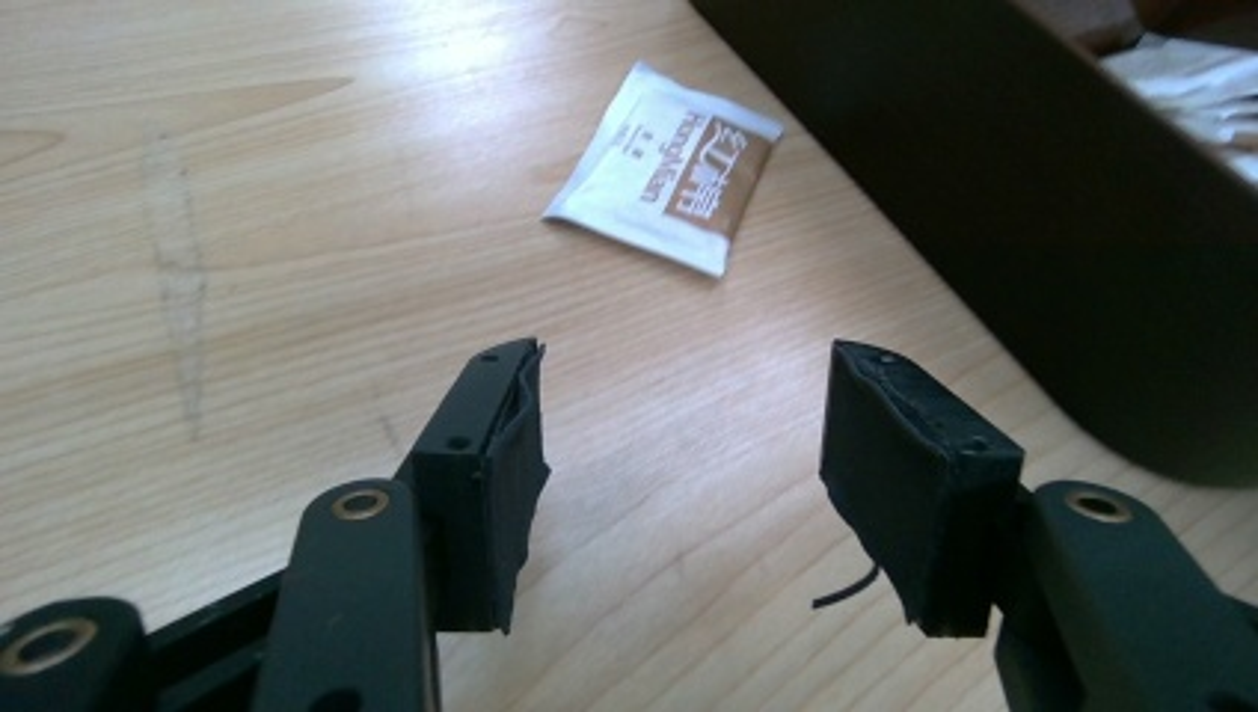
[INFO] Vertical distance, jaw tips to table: 31 millimetres.
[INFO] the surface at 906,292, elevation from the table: 0 millimetres.
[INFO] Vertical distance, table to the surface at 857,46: 32 millimetres.
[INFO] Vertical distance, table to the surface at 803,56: 18 millimetres.
